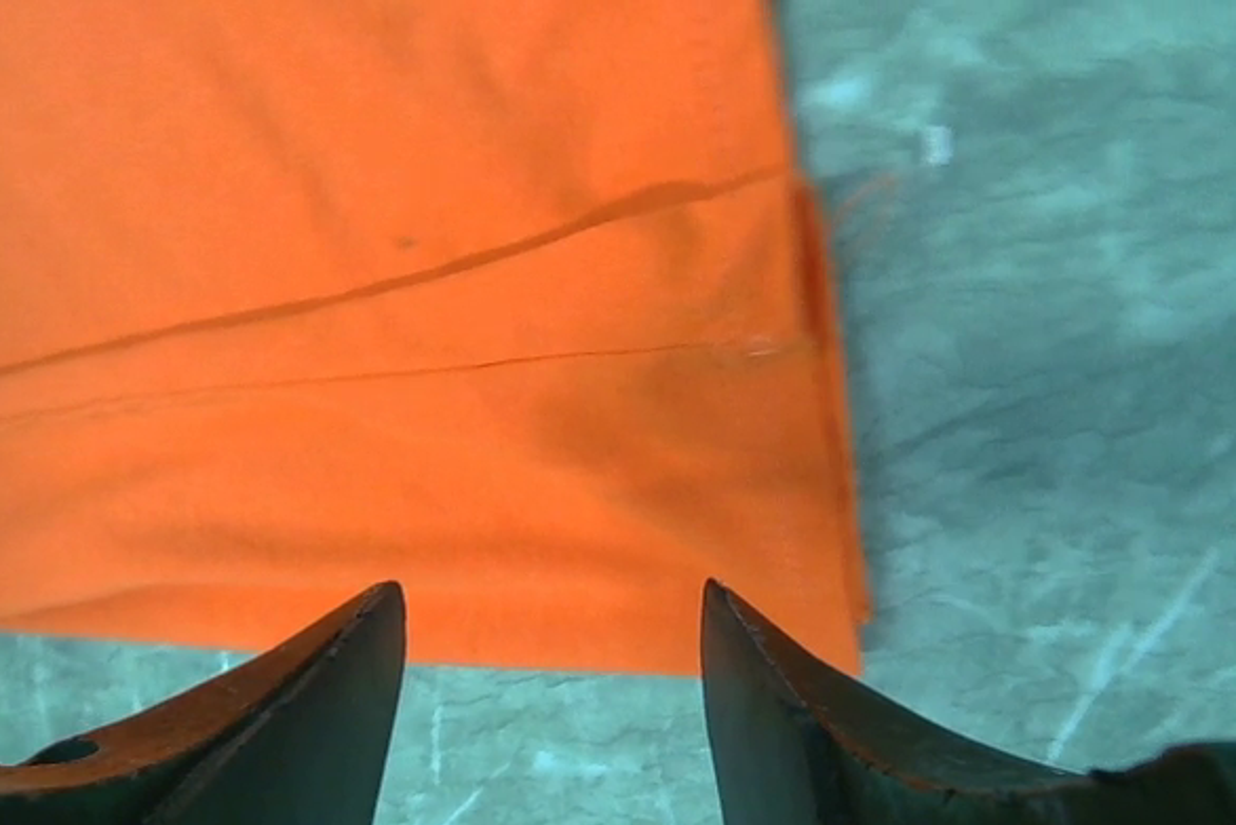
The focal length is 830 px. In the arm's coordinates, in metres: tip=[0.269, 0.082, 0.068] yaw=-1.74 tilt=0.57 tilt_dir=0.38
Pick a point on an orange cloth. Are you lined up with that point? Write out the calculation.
Orange cloth: at (292, 304)
Spot straight below the gripper: (631, 492)
Gap right in the picture ≈ -0.088 m
Gap up in the picture ≈ 0.041 m
Picture right, in the arm's axes = (cos(yaw), sin(yaw)) = (cos(-1.74), sin(-1.74)) = (-0.168, -0.986)
Picture up, in the arm's axes = (-sin(yaw), cos(yaw)) = (0.986, -0.168)
Move = gap right × picture right + gap up × picture up = -0.088 × (-0.168, -0.986) + 0.041 × (0.986, -0.168) = (0.055, 0.080) m
Goal = tip + move = (0.269, 0.082) + (0.055, 0.080) = (0.324, 0.162) m
Distance to move = √(0.055² + 0.080²) = 0.097 m
Lined up (within 0.02 m)? 0.097 ≥ 0.02, so no
